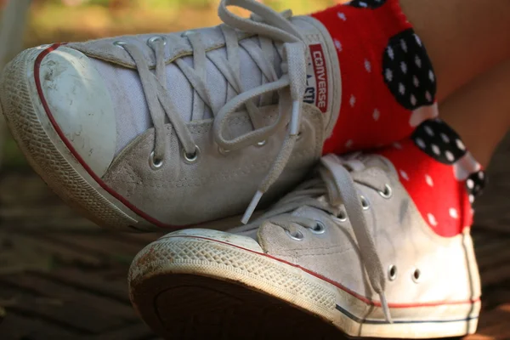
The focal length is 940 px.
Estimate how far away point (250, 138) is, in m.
0.649
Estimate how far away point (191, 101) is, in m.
0.650
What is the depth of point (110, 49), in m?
0.634
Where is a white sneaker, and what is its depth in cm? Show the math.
Position in the image: (315, 268)
Opposite edges: (129, 283), (473, 255)
Size in pixels = sqrt((473 - 129)**2 + (283 - 255)**2) = 345 px
Actual size ~ 24.0 cm
Depth = focal length * actual size / size in pixels = 940 * 24.0 / 345 = 65.4 cm
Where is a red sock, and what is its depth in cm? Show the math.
Position in the image: (438, 176)
Opposite edges: (416, 128), (463, 229)
Size in pixels = sqrt((463 - 416)**2 + (229 - 128)**2) = 111 px
Actual size ~ 8.7 cm
Depth = focal length * actual size / size in pixels = 940 * 8.7 / 111 = 73.7 cm
